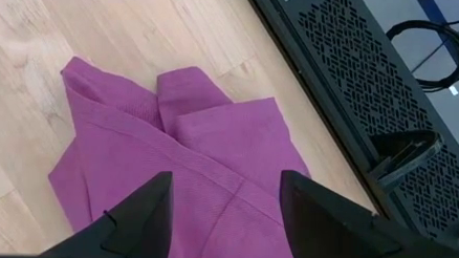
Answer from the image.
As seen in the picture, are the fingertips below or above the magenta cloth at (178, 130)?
below
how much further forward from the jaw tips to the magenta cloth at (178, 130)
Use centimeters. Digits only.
14.1
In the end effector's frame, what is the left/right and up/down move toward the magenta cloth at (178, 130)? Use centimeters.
left 2.2 / down 3.6
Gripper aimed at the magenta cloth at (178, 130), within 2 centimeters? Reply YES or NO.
NO
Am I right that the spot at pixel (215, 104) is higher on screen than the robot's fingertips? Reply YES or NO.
YES
